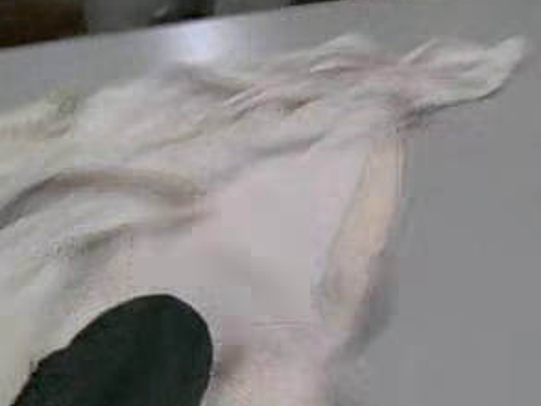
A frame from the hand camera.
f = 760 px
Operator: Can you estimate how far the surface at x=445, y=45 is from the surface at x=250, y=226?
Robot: 302 millimeters.
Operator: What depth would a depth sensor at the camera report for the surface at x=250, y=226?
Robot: 325 millimeters.
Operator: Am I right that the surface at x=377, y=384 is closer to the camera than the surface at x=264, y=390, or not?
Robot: No.
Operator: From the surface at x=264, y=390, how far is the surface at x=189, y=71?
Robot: 347 millimeters.
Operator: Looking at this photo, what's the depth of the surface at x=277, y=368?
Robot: 235 millimeters.
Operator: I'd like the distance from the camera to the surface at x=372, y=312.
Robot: 324 millimeters.
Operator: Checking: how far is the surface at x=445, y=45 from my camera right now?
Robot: 563 millimeters.
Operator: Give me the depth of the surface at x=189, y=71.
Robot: 538 millimeters.
